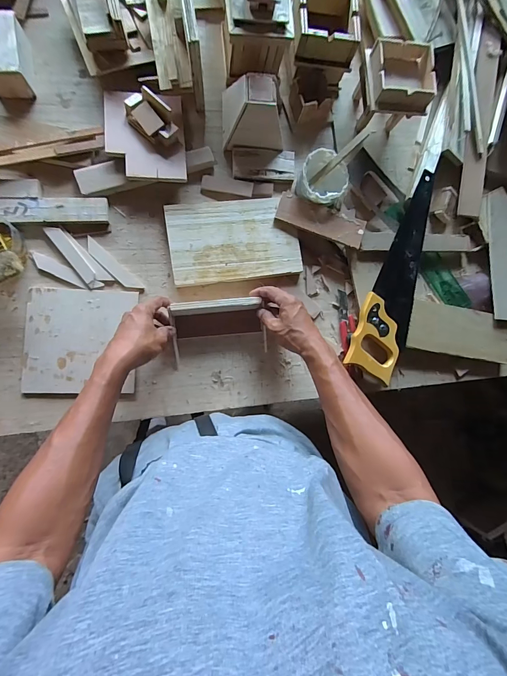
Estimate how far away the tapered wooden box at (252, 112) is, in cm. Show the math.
Edge pixels: (252, 73), (252, 148)
True span ≈ 13.5 cm
Span in the image = 148 - 73 = 75 px
Focal length ≈ 330 px
Distance = focal length · true span / span in the image = 330 · 13.5 / 75 = 59.4 cm
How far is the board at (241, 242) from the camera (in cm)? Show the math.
Edge pixels: (169, 253), (297, 239)
True span ≈ 23.4 cm
Span in the image = √((297 - 169)² + (253 - 239)²) = 129 px
Distance = focal length · true span / span in the image = 330 · 23.4 / 129 = 59.9 cm
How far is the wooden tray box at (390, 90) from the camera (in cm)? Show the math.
Edge pixels: (388, 38), (388, 133)
True span ≈ 18.0 cm
Span in the image = 133 - 38 = 95 px
Distance = focal length · true span / span in the image = 330 · 18.0 / 95 = 62.5 cm
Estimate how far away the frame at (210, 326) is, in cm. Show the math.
Edge pixels: (172, 341), (264, 328)
True span ≈ 16.2 cm
Span in the image = √((264 - 172)² + (341 - 328)²) = 93 px
Distance = focal length · true span / span in the image = 330 · 16.2 / 93 = 57.5 cm
